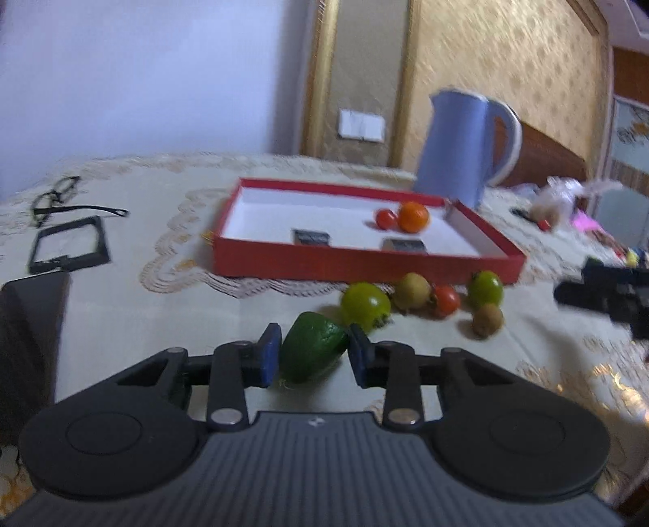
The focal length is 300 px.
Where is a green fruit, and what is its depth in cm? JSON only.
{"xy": [366, 306], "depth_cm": 18.5}
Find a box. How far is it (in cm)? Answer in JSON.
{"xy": [253, 242], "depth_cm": 22.4}
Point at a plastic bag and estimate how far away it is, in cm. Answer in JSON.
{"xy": [553, 204], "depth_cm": 49.0}
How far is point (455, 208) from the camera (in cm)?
42.6
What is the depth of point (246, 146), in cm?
97.7
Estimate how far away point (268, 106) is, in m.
0.939
